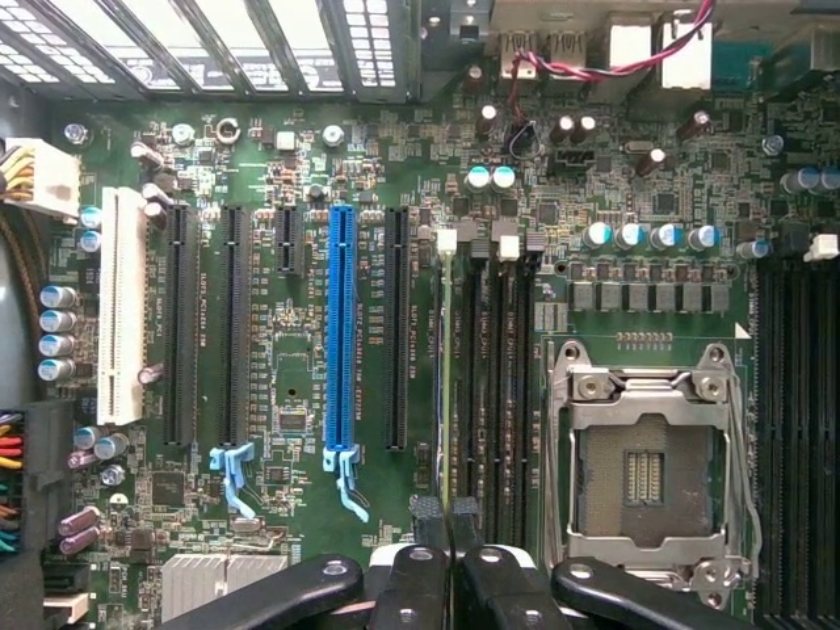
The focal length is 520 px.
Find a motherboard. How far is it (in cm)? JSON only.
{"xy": [339, 314], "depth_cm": 19.5}
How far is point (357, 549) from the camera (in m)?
0.200
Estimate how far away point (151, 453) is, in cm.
20.1
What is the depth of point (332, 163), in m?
0.203
